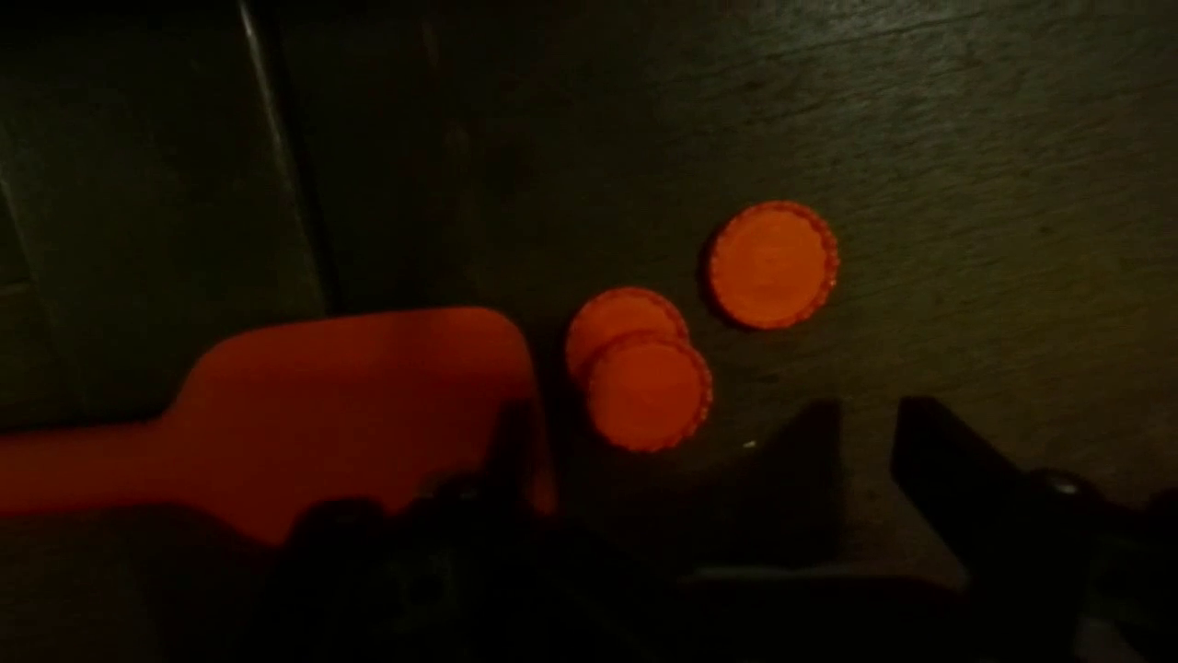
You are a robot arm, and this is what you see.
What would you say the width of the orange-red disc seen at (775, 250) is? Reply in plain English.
About 0.032 m.

